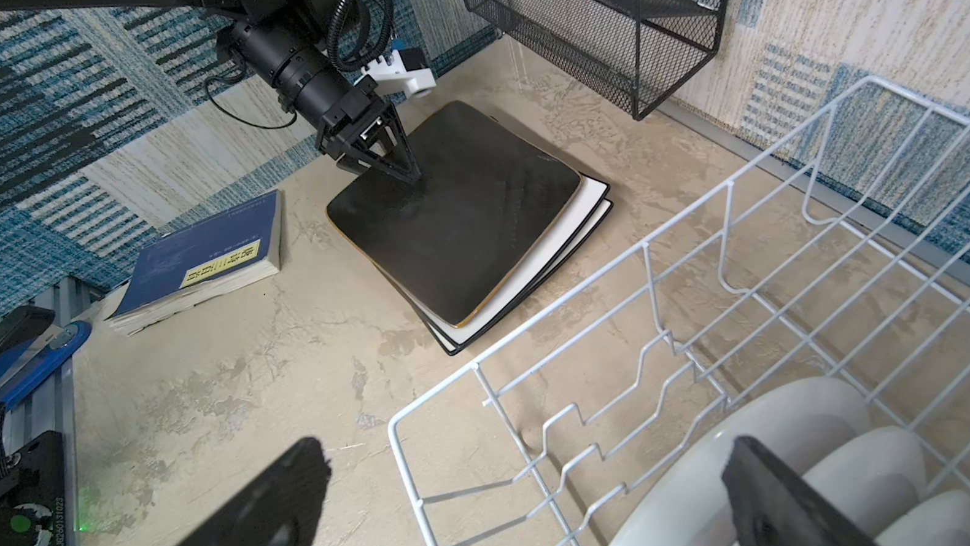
What direction, left or right, puts the gripper in line with the plate located at <805, 417>?
Answer:
Right.
In gripper-forward terms, how far away is the plate located at <805, 417> from the tips?
Answer:
5.0 centimetres.
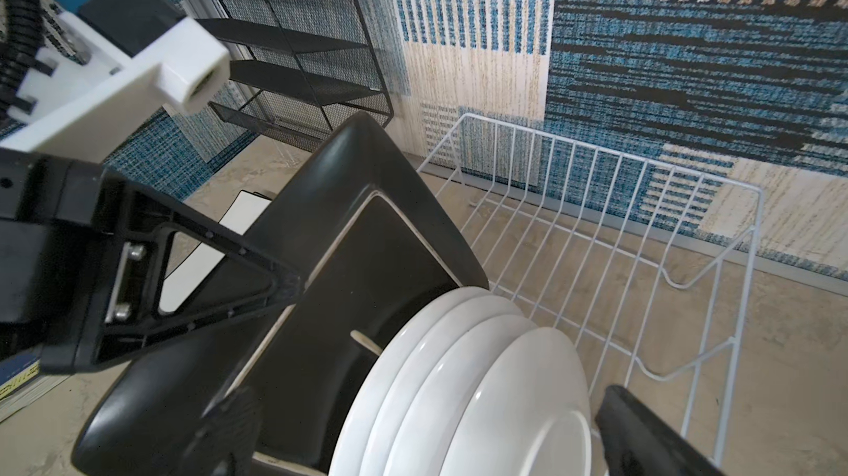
What direction, left or right, puts the gripper in line with the top white plate located at <346, 463>?
Answer:
Left.
In gripper-forward terms, how far away is the top white plate located at <346, 463> from the tips?
Answer:
5.8 centimetres.
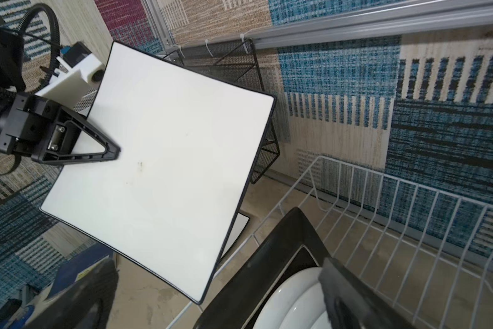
What direction, left or right, puts the gripper in line with the top white plate located at <157, 201>?
Answer:
Left.
In gripper-forward terms, how far away is the top white plate located at <157, 201> from the tips?
Answer:
13.5 centimetres.
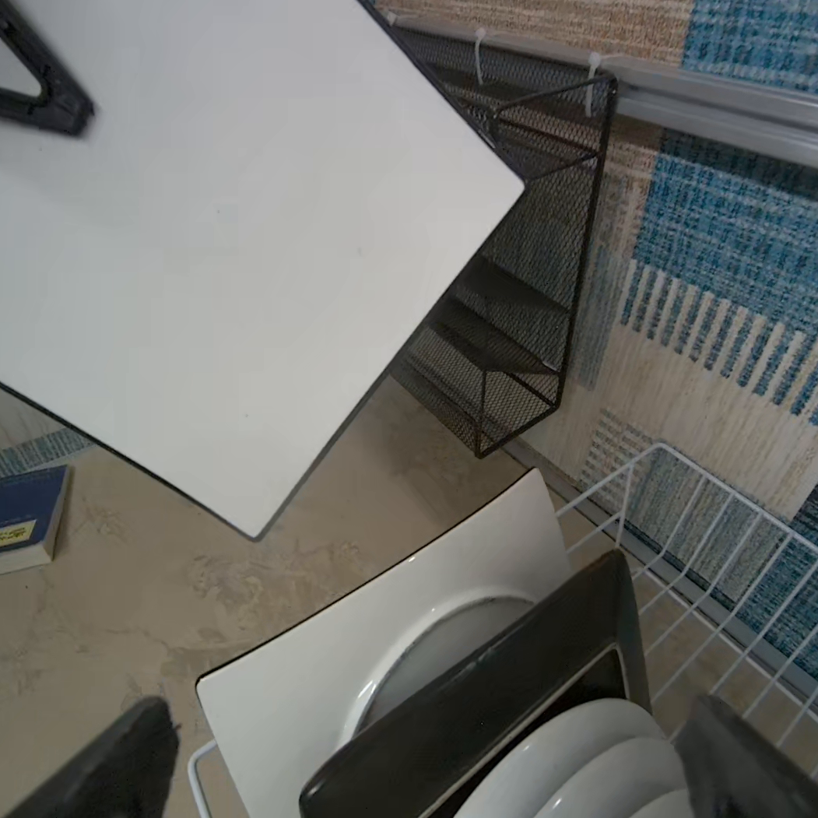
What direction, left or right, puts the gripper in line with the black plate located at <383, 798>?
Answer:
Left.
In gripper-forward terms, how far away is the black plate located at <383, 798> from the tips?
Answer:
6.7 centimetres.
